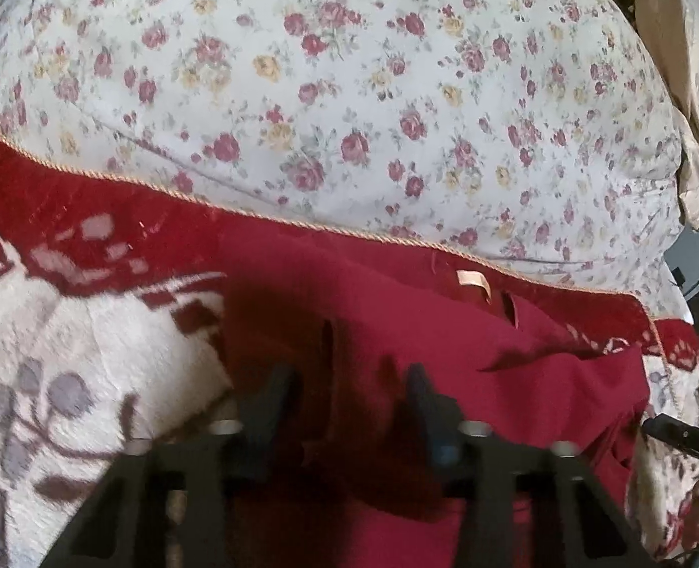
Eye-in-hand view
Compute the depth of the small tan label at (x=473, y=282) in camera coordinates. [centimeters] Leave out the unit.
27.4

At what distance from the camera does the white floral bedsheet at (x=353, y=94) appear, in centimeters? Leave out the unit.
23.2

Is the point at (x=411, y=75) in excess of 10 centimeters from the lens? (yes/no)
Yes.

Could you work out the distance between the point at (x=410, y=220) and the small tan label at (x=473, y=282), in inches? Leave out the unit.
3.4

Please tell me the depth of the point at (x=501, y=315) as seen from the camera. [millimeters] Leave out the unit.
276

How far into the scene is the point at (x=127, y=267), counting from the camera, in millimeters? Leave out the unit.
163

